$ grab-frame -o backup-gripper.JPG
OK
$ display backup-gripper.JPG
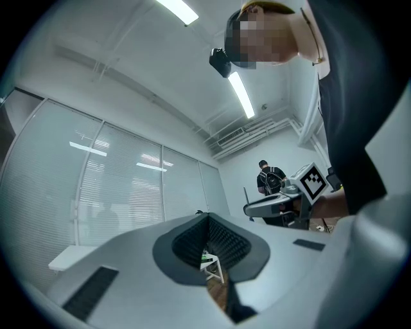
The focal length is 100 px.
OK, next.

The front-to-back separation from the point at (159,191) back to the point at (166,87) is 1 ft.
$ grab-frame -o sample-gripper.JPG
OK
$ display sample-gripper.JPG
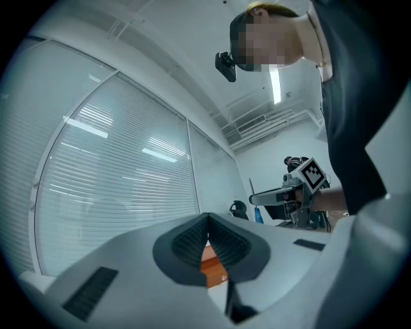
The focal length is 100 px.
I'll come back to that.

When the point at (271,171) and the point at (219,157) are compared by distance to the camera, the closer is the point at (219,157).
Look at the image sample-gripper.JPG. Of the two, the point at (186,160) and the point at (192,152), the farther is the point at (192,152).
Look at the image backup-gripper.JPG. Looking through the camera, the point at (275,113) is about 7 ft away.
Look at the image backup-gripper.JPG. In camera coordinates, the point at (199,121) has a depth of 8 ft.
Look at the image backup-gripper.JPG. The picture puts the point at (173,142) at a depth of 7 ft.
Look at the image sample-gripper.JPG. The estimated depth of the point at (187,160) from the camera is 3 ft.
